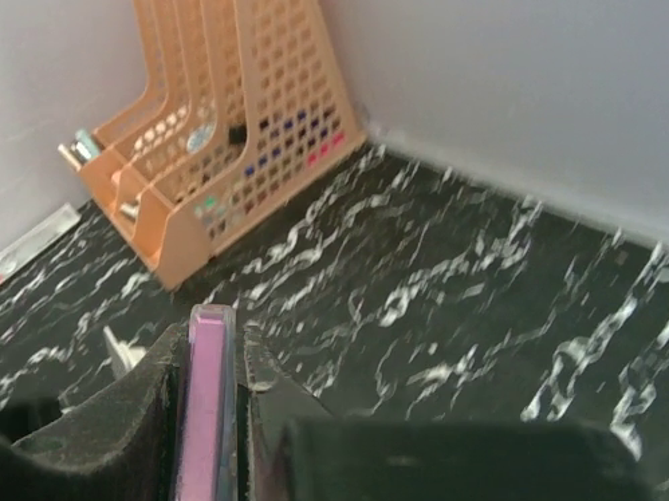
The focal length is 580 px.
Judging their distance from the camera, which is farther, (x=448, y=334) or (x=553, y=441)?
(x=448, y=334)

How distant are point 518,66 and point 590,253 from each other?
183 mm

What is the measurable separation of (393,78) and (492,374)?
1.207 ft

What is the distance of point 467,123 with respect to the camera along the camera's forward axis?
663mm

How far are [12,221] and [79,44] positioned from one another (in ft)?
0.985

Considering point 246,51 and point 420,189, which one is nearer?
point 246,51

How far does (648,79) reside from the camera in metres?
0.493

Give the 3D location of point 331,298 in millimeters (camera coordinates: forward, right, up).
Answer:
(614, -5, -50)

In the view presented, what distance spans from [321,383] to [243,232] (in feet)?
0.847

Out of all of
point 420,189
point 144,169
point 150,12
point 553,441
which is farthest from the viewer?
point 150,12

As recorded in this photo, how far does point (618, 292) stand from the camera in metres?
0.531

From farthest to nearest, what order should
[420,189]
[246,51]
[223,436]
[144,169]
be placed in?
[144,169] → [420,189] → [246,51] → [223,436]

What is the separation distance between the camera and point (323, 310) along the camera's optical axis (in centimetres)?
60.6

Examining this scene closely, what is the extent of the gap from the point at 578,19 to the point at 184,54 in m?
0.473

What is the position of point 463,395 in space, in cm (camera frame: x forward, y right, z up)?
(50.0, 10.4, -12.1)

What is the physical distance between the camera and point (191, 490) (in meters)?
0.089

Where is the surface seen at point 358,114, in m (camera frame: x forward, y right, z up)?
(0.788, 0.029, 0.179)

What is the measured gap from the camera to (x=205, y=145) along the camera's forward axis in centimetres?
73.3

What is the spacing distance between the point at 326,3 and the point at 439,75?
170 millimetres

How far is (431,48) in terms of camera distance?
630 mm

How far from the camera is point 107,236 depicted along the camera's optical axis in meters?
0.818

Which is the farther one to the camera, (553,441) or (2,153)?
(2,153)

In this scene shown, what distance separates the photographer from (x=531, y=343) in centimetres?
51.8
